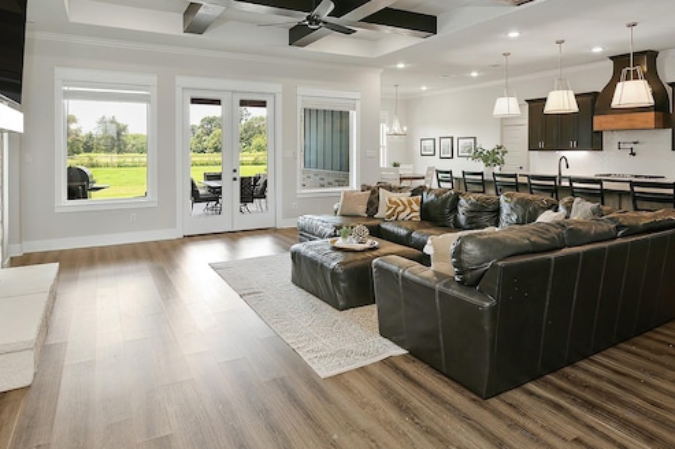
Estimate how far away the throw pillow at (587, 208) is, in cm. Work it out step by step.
Opposite edges: (570, 211), (602, 211)
Actual size ≈ 27.1 cm
Size in pixels = 602 - 570 = 32 px
Focal length ≈ 460 px
Depth = focal length · actual size / size in pixels = 460 · 27.1 / 32 = 389.6 cm
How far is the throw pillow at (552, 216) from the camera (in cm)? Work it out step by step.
Opposite edges: (536, 218), (566, 215)
Actual size ≈ 25.5 cm
Size in pixels = √((566 - 536)² + (218 - 215)²) = 30 px
Depth = focal length · actual size / size in pixels = 460 · 25.5 / 30 = 391.0 cm
